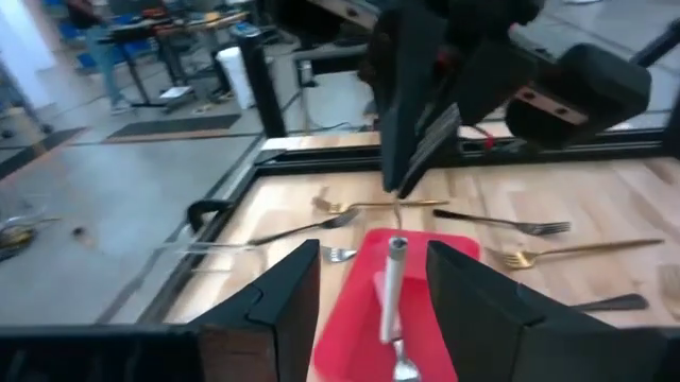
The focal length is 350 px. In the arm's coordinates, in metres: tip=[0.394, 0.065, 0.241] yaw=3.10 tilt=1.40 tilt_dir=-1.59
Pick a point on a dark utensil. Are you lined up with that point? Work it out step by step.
Dark utensil: at (341, 221)
Spot straight below the gripper: below the image
Error right in the image ~ -0.047 m
Error up in the image ~ 0.356 m
Image right, in the arm's axes = (cos(yaw), sin(yaw)) = (cos(3.10), sin(3.10)) = (-0.999, 0.042)
Image up, in the arm's axes = (-sin(yaw), cos(yaw)) = (-0.042, -0.999)
Move = error right * image right + error up * image up = -0.047 * (-0.999, 0.042) + 0.356 * (-0.042, -0.999) = (0.032, -0.358) m
New position = tip + move = (0.394, 0.065) + (0.032, -0.358) = (0.426, -0.293) m
Distance to move = sqrt(0.032**2 + (-0.358)**2) = 0.359 m
Lined up (within 0.02 m)? 0.359 >= 0.02, so no
